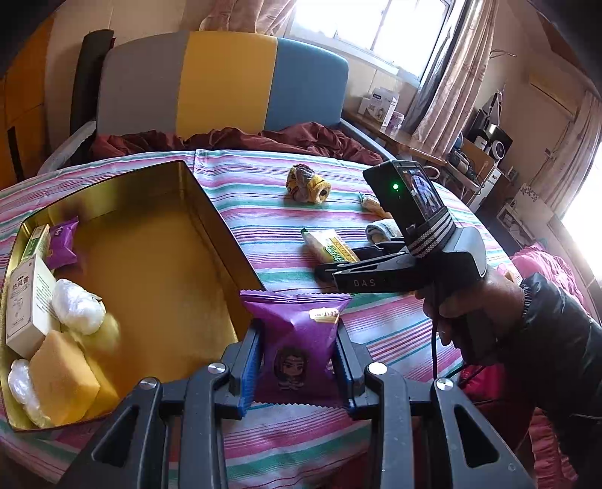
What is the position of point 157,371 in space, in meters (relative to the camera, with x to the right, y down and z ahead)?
(-0.118, 0.093, 0.155)

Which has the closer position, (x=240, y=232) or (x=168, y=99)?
(x=240, y=232)

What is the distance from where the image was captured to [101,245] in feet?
0.697

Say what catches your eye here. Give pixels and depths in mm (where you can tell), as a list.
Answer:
- maroon blanket (240, 139): 447 mm
- purple snack packet (295, 338): 92 mm
- gold-lined box (158, 258): 227 mm
- white carton (27, 301)

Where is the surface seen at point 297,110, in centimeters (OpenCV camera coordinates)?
(0.7, -67.5, 86.5)

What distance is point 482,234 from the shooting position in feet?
1.874

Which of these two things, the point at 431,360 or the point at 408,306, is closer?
the point at 431,360

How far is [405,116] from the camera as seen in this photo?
53.79 inches

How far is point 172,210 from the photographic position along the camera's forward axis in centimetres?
28.1

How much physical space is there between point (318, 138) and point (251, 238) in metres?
0.545

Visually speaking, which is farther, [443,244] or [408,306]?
[408,306]

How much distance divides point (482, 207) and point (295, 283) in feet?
9.228

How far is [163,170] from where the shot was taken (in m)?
0.263

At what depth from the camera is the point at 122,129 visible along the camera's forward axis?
0.623 metres

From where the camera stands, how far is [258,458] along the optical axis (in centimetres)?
13.1

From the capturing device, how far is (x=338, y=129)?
986 mm

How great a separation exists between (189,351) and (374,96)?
4.966 ft

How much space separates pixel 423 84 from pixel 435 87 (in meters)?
0.098
